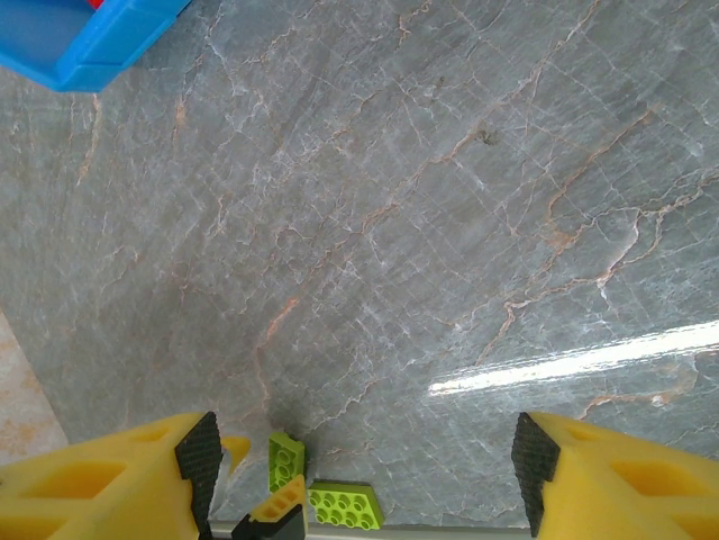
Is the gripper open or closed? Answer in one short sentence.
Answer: The gripper is open.
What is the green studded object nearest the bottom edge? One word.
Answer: Brick
I need the depth offset of the spot at pixel <366, 234> relative to the spot at pixel <85, 501>, please.
Answer: 21.9cm
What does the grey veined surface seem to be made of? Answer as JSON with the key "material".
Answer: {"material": "stone"}
Could you estimate how far the blue bin at pixel <91, 39> is from the camera?
Answer: 27.8cm
